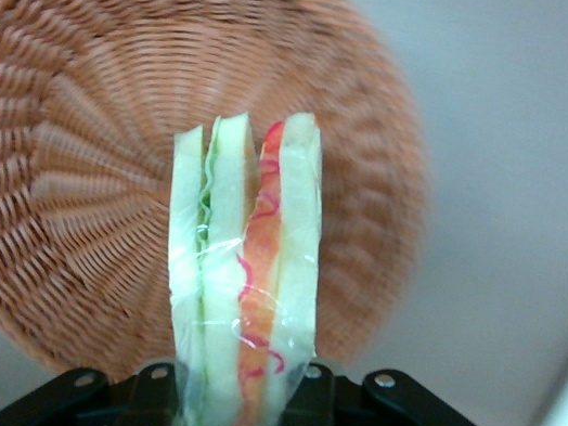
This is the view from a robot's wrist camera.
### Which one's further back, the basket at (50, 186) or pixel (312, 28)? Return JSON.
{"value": "basket at (50, 186)"}

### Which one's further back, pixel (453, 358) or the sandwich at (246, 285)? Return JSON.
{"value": "pixel (453, 358)"}

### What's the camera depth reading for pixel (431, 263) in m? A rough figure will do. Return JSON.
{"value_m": 0.31}

